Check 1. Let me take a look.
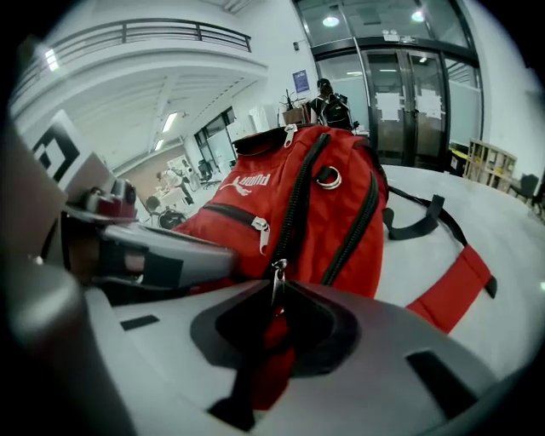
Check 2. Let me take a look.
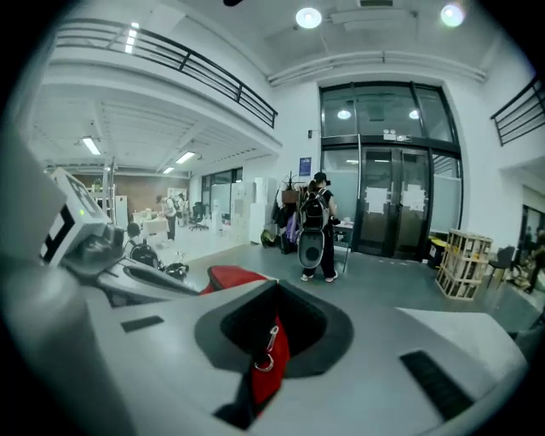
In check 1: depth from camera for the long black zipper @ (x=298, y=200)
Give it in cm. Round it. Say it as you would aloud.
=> Thirteen centimetres
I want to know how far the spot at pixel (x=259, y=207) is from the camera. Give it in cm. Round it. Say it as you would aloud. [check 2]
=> Three hundred five centimetres
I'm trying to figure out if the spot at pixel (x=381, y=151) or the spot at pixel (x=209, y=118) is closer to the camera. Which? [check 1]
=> The spot at pixel (x=381, y=151)
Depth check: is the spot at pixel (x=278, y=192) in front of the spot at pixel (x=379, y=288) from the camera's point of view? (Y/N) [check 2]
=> N
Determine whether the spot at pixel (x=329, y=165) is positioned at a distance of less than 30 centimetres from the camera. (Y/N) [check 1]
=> Y
